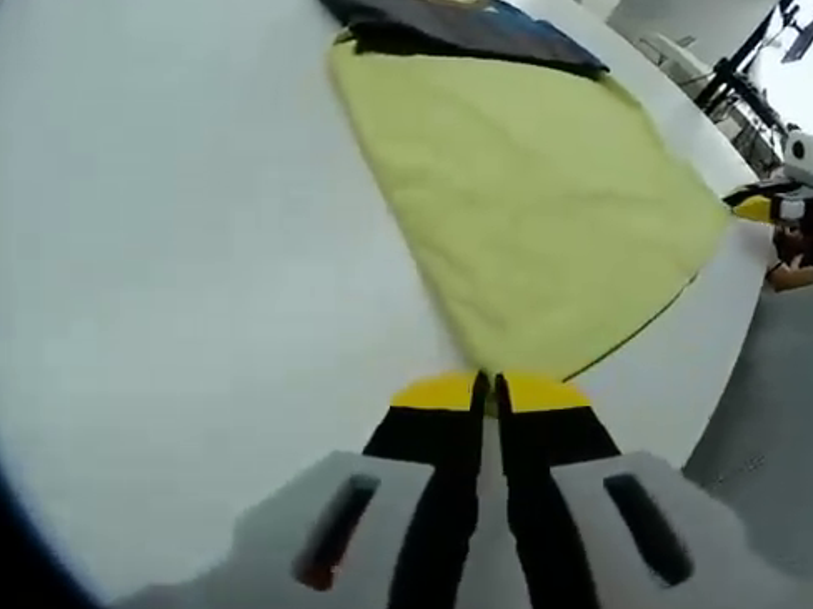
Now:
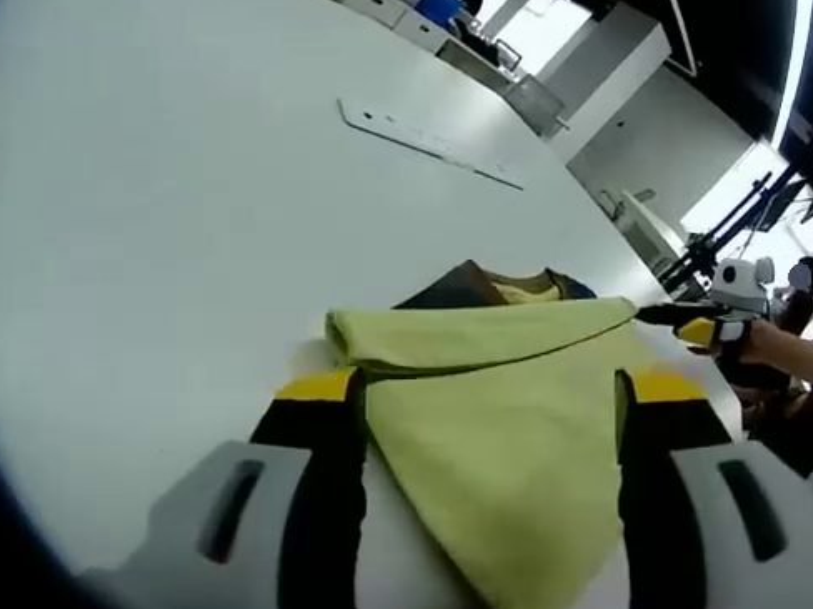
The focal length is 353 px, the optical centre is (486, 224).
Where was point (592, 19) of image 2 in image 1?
out of view
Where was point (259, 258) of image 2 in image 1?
[285, 13]
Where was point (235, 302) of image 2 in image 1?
[271, 25]
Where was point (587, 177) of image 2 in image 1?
[628, 30]
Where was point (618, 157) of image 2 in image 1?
[657, 10]
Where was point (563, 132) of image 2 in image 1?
out of view
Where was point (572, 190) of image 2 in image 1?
[573, 8]
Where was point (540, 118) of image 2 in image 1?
out of view
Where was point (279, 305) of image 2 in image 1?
[296, 24]
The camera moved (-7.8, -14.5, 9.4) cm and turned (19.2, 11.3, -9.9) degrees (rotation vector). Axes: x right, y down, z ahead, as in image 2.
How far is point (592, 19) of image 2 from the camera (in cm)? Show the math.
Match in image 1: out of view, so can't triangulate
Depth by eye ≈ 497.3 cm
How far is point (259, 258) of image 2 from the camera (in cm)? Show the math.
Match in image 1: (285, 13)
Lens distortion: too large to triangulate
Depth by eye ≈ 13.9 cm
